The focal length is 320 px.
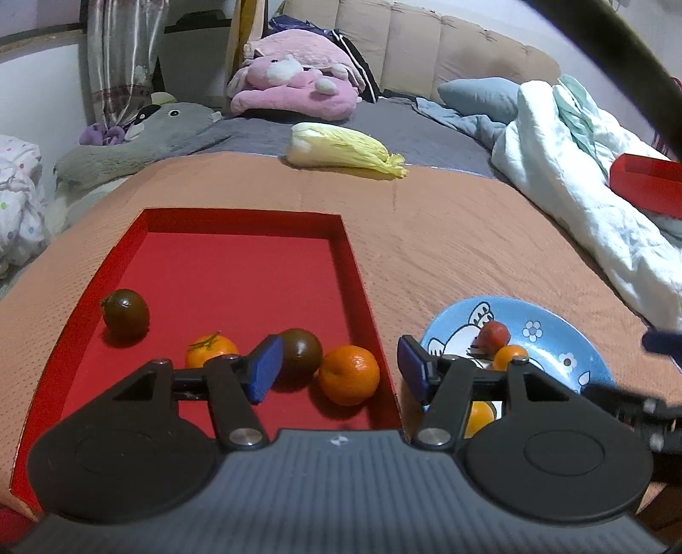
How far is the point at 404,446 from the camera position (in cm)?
5.7

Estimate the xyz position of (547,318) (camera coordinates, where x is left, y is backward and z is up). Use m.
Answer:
(-0.210, -0.274, -0.051)

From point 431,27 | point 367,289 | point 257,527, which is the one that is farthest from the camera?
point 431,27

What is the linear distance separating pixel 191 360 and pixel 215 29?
5.684 ft

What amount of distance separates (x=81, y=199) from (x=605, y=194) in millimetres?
1240

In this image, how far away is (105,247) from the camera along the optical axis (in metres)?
0.295

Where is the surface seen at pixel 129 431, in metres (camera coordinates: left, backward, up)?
(0.047, -0.052, -0.036)

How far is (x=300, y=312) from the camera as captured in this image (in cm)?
27.5

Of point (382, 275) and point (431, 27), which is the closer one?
point (382, 275)

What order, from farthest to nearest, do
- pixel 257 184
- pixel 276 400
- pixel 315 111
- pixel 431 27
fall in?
1. pixel 431 27
2. pixel 315 111
3. pixel 257 184
4. pixel 276 400

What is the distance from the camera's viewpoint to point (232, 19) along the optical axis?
101.2cm

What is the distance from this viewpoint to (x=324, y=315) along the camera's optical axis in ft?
0.908

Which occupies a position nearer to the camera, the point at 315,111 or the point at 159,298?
the point at 159,298

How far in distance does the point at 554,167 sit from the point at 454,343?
0.477 meters

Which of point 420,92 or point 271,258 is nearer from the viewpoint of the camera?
point 271,258

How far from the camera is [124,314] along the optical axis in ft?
0.645

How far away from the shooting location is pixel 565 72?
153.2cm

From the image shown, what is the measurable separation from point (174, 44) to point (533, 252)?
1.930 m

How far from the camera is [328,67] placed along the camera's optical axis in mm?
909

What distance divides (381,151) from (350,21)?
1467 millimetres

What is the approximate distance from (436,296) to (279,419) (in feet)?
0.652

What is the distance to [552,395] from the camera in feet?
0.225

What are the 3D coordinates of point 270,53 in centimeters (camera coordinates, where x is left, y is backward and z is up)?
(27.8, -101.7, 84.0)
